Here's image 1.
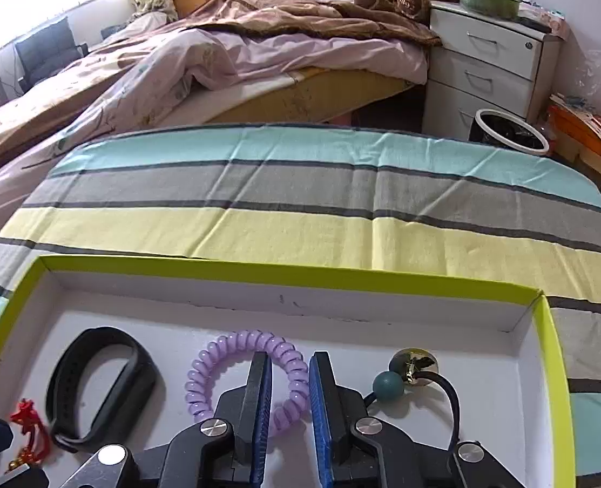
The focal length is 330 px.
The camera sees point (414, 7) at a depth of 858 mm.
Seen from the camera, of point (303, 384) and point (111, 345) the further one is point (111, 345).
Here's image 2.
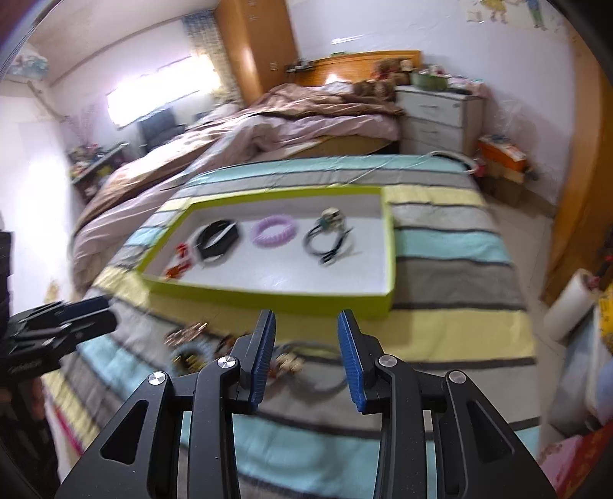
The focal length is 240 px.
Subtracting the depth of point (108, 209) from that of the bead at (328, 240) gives -397 mm.
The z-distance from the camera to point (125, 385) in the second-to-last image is 117 mm.
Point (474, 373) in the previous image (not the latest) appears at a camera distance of 127 mm.
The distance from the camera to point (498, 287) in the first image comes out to 124 mm.
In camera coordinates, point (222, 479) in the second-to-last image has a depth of 59 mm.
